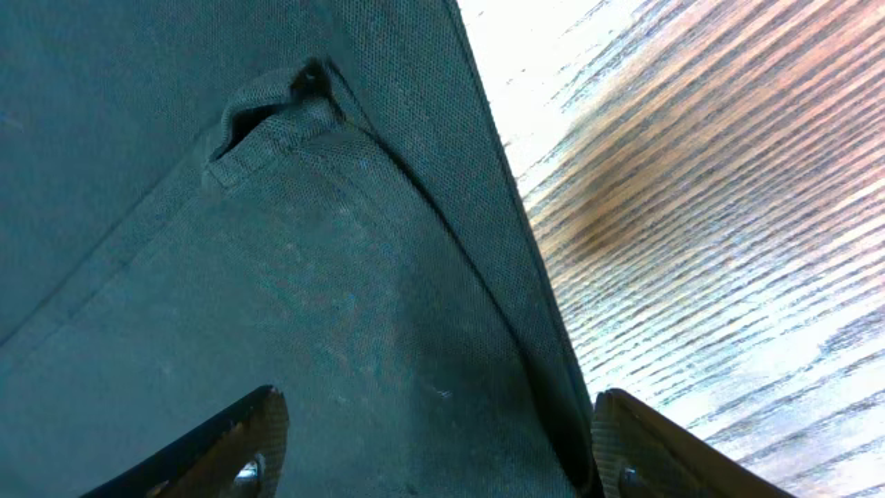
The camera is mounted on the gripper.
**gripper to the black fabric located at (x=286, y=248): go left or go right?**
Left

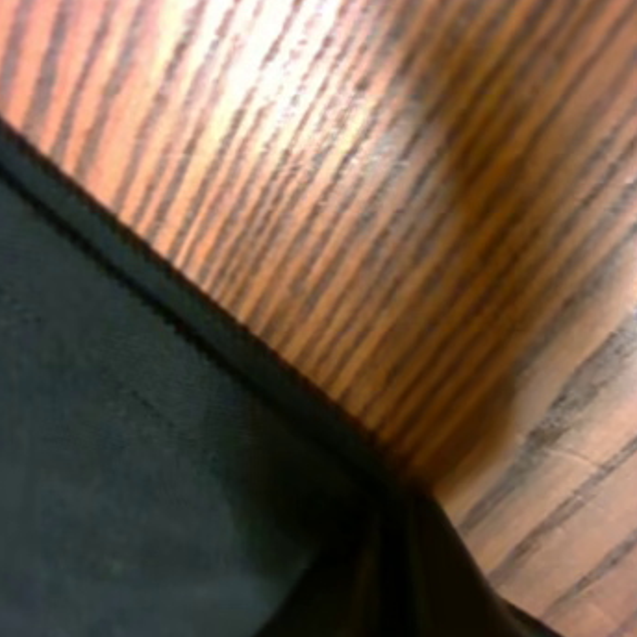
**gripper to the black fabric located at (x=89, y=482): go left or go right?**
Left

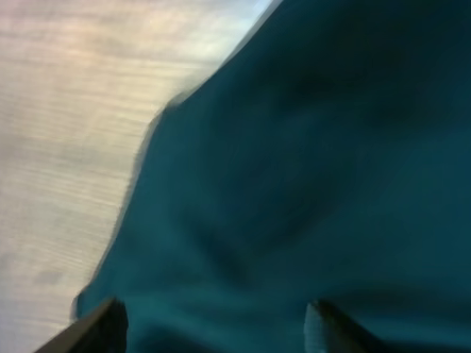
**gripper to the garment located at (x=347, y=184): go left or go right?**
Right

